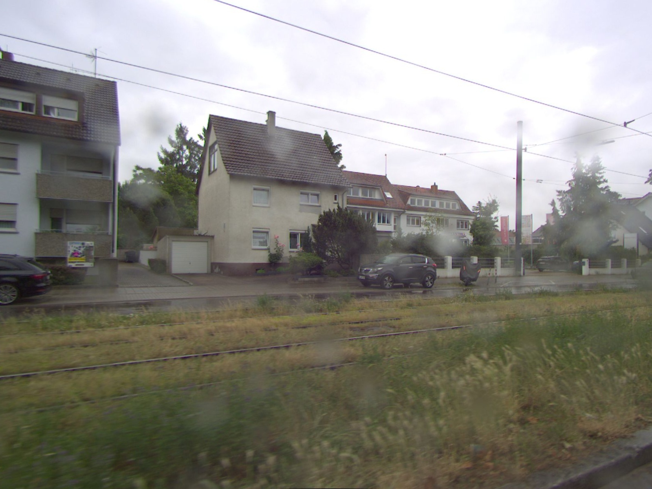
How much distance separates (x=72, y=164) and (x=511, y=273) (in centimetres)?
2889

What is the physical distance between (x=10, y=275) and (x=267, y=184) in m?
15.8

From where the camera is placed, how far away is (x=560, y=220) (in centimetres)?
3652

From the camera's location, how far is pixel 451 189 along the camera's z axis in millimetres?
67386

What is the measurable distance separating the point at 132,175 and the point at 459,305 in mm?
57696

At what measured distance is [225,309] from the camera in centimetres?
1009

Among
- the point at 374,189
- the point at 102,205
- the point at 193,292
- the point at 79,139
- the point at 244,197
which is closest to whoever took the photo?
the point at 193,292

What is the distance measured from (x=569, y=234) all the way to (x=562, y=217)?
1811 mm

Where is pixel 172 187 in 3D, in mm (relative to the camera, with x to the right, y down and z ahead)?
(-23598, -8467, 62253)

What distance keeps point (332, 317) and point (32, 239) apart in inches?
688

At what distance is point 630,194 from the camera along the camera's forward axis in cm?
6834

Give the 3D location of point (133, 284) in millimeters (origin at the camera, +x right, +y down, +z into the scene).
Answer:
(-8459, 1688, 17729)

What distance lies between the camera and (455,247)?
28057 mm

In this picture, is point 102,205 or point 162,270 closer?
point 102,205

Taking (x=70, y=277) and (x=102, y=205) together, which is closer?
(x=70, y=277)

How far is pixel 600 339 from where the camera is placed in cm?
570

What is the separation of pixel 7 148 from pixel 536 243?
75911 mm

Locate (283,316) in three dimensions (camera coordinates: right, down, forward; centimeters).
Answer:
(-97, 160, 920)

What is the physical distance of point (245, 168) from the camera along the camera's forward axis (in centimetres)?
2532

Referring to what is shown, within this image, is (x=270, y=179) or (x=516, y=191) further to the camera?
(x=516, y=191)

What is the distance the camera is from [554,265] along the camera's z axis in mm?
39022

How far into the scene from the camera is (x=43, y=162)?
69.3ft

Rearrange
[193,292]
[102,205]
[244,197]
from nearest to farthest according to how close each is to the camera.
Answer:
1. [193,292]
2. [102,205]
3. [244,197]
